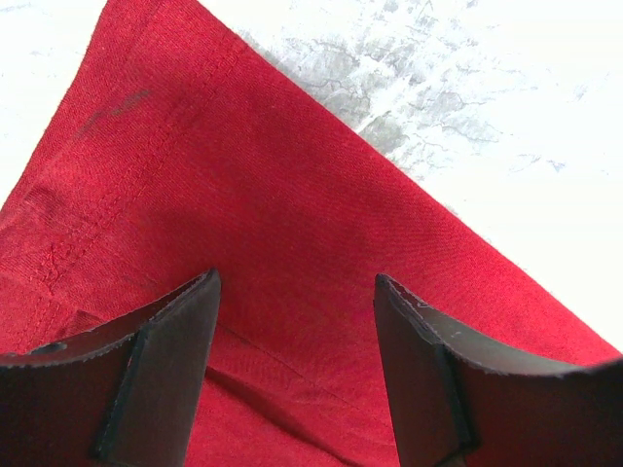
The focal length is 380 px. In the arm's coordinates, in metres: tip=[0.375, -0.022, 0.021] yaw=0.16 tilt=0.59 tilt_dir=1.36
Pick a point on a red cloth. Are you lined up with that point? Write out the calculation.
Red cloth: at (182, 161)
Spot straight below the gripper: (291, 272)
Gap right in the picture ~ -0.038 m
Gap up in the picture ~ 0.047 m
Picture right, in the arm's axes = (cos(yaw), sin(yaw)) = (cos(0.16), sin(0.16)) = (0.987, 0.159)
Picture up, in the arm's axes = (-sin(yaw), cos(yaw)) = (-0.159, 0.987)
Move = gap right * picture right + gap up * picture up = -0.038 * (0.987, 0.159) + 0.047 * (-0.159, 0.987) = (-0.045, 0.040) m
Target = tip + move = (0.375, -0.022) + (-0.045, 0.040) = (0.330, 0.018) m
Length of the move = sqrt((-0.045)**2 + 0.040**2) = 0.060 m
Lined up (within 0.02 m)? 0.060 >= 0.02, so no
